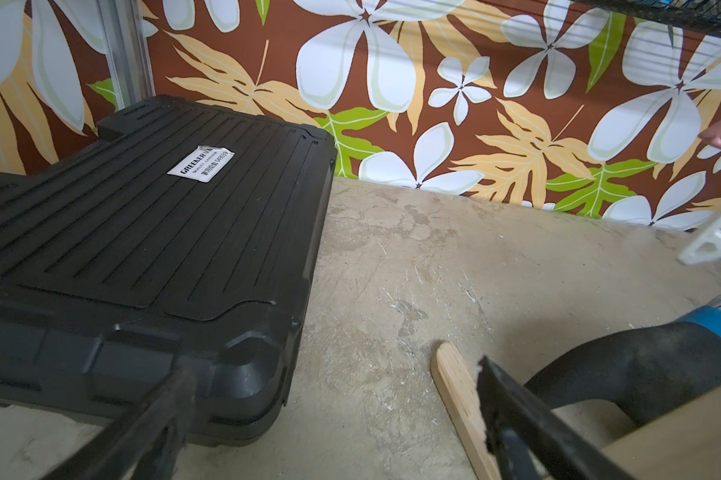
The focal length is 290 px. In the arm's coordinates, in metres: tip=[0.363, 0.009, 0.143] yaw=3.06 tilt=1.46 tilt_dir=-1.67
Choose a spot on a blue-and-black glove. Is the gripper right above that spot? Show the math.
Blue-and-black glove: pixel (644, 366)
Going straight down, the gripper lands: below the image
Gap right in the image ≈ 0.206 m
Gap up in the image ≈ 0.052 m
Image right, in the arm's axes = (cos(yaw), sin(yaw)) = (cos(3.06), sin(3.06)) = (-0.997, 0.082)
Image up, in the arm's axes = (-sin(yaw), cos(yaw)) = (-0.082, -0.997)
Move = gap right × image right + gap up × image up = 0.206 × (-0.997, 0.082) + 0.052 × (-0.082, -0.997) = (-0.210, -0.035) m
Goal = tip + move = (0.363, 0.009) + (-0.210, -0.035) = (0.153, -0.026) m
Length of the move = √((-0.210)² + (-0.035)²) = 0.213 m
Lined up (within 0.02 m)? 0.213 ≥ 0.02, so no
